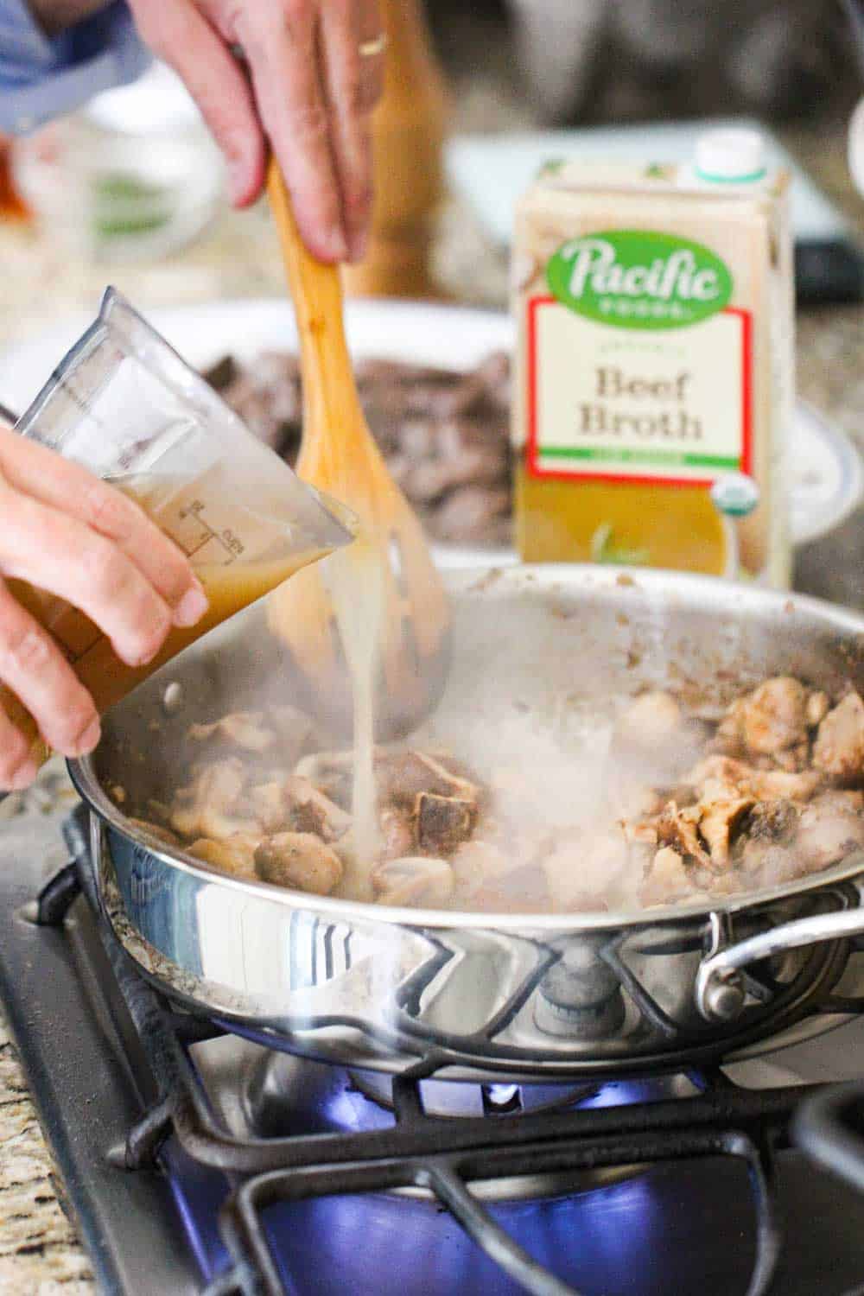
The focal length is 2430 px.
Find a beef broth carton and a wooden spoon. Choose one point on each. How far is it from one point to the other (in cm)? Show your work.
Beef broth carton: at (657, 363), depth ≈ 100.9 cm
Wooden spoon: at (376, 513), depth ≈ 91.2 cm
Offset across the image ≈ 13.3 cm
Depth offset = 100.9 − 91.2 = 9.7 cm
Straight-line distance = √(offset across the image² + depth offset²) = √(13.3² + 9.7²) = 16.5 cm
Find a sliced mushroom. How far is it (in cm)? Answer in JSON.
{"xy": [298, 862], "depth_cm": 79.0}
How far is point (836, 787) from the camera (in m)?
0.86
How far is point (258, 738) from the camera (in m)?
0.89
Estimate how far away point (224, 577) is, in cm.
75.6
